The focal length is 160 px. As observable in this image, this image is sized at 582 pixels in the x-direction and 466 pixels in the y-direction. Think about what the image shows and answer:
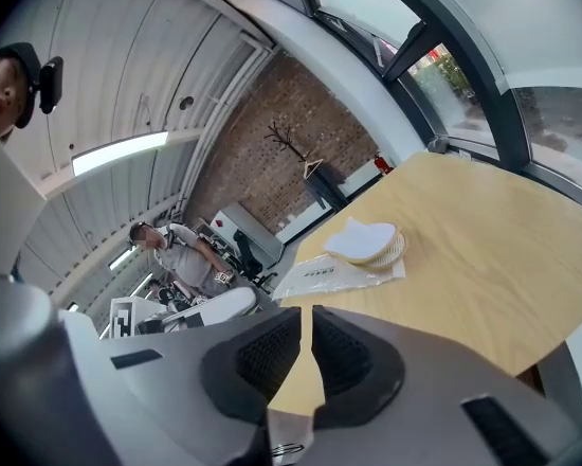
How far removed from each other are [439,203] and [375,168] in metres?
2.366

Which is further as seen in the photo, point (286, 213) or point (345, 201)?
point (286, 213)

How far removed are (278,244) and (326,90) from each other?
2.896 meters

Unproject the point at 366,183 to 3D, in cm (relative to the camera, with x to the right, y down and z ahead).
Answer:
(120.4, -79.3, 232.0)

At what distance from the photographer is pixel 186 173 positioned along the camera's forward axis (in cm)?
274.0

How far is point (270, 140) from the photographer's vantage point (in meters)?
2.411

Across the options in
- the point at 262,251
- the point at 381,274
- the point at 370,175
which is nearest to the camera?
the point at 381,274

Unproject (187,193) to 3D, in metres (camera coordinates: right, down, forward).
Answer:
(-2.364, -0.883, 3.307)

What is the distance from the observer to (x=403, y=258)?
0.746ft

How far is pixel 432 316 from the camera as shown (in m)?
0.135

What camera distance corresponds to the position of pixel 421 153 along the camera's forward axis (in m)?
0.394

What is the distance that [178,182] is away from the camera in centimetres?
331.2

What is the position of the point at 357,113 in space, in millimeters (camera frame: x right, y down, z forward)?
(737, -1382, 1483)

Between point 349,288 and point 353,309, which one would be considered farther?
point 349,288

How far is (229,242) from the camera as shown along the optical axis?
123.32 inches

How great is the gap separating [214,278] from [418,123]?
2163 mm

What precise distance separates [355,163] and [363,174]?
216mm

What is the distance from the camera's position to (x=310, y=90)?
5.956 ft

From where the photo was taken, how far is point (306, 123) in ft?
6.926

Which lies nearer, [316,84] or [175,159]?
[316,84]

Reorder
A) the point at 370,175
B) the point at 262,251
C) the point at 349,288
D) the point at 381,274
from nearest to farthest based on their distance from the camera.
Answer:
1. the point at 381,274
2. the point at 349,288
3. the point at 370,175
4. the point at 262,251

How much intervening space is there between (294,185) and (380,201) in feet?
8.081

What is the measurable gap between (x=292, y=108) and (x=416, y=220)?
8.436 feet
